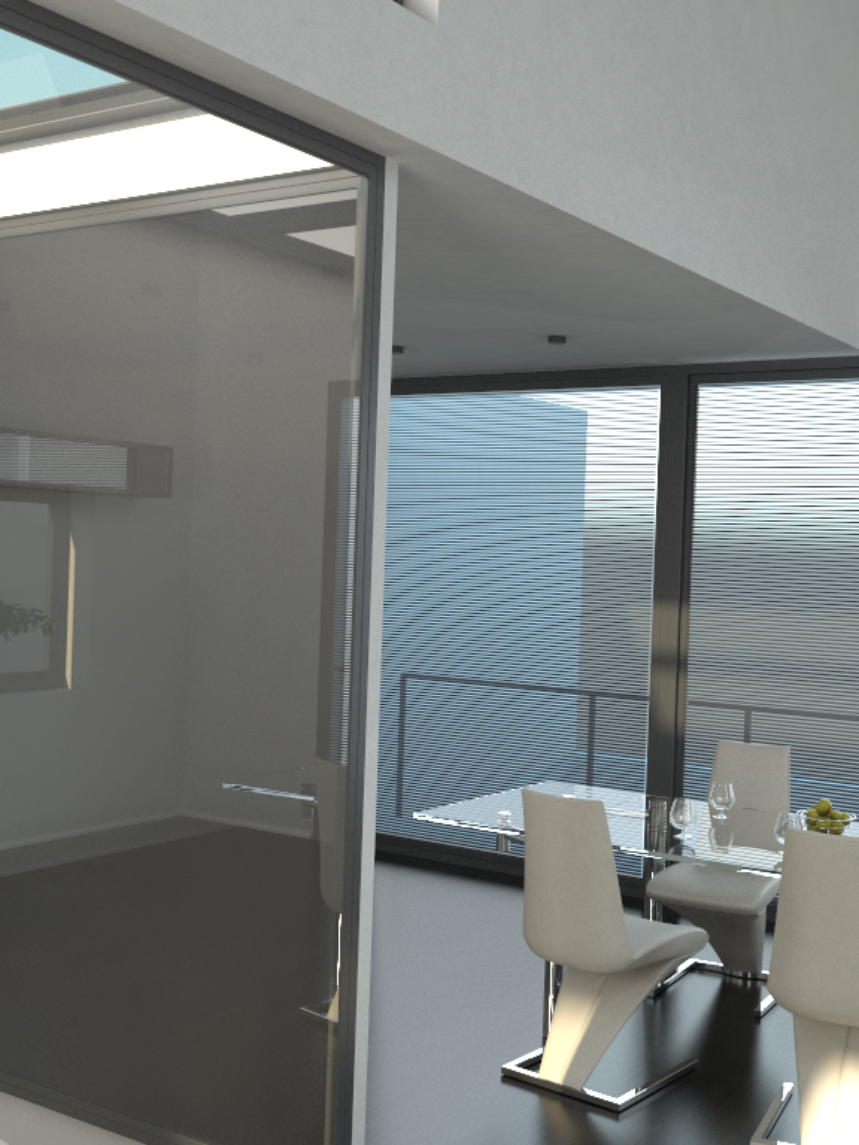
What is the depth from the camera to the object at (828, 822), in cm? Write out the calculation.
Edges: (793, 820), (853, 820)
Physical span parallel to the image plane ≈ 20.9 cm
Apparent span = 853 − 793 = 60 px
Focal length ≈ 1320 px
Depth = focal length × physical span ÷ apparent span = 1320 × 20.9 ÷ 60 = 459.8 cm
